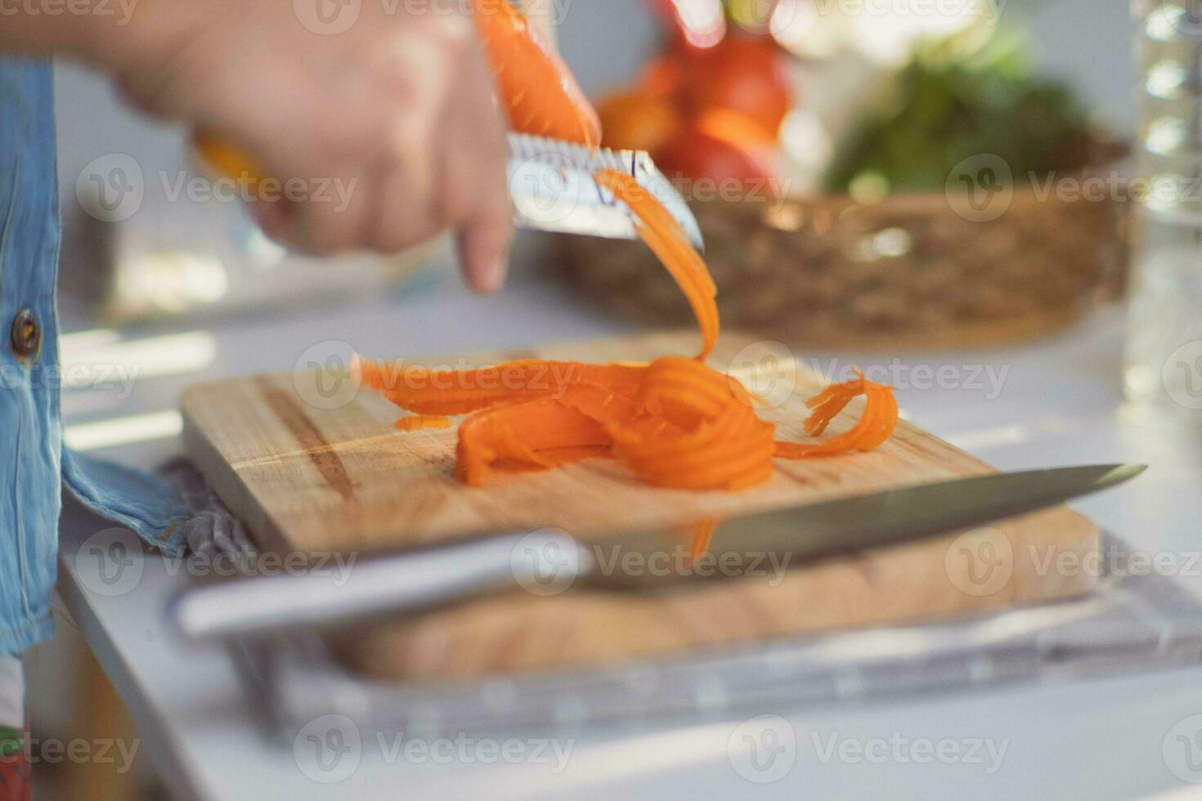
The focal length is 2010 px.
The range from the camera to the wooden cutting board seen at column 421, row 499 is 70.0 cm.
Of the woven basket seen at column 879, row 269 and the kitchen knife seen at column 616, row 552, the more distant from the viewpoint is the woven basket.
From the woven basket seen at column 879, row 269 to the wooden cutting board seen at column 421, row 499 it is 37.4 cm.
